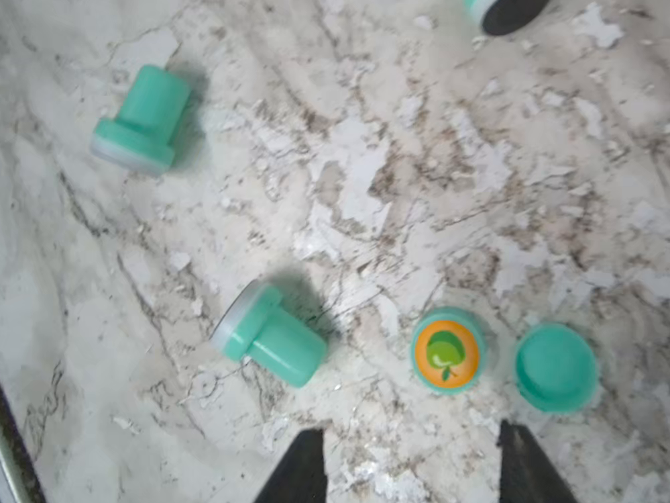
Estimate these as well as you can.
end effector to the round teal cap @ (554,355) axial (cm) = 5.1
the round teal cap @ (554,355) left/right of gripper = right
distance from camera to the small teal plastic cylinder @ (286,346) (cm) = 15.2
the small teal plastic cylinder @ (286,346) left/right of gripper = left
